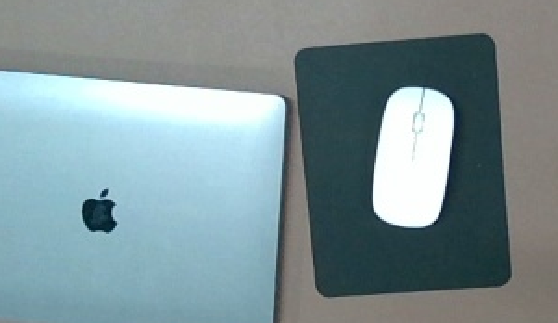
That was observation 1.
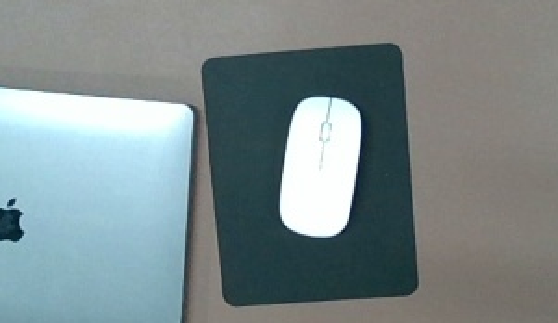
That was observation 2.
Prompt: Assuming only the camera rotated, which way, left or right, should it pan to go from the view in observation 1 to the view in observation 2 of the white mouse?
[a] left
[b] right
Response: b

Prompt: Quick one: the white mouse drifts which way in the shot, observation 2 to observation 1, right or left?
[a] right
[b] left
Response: a

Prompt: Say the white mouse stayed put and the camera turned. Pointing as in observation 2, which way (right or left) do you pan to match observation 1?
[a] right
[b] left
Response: b

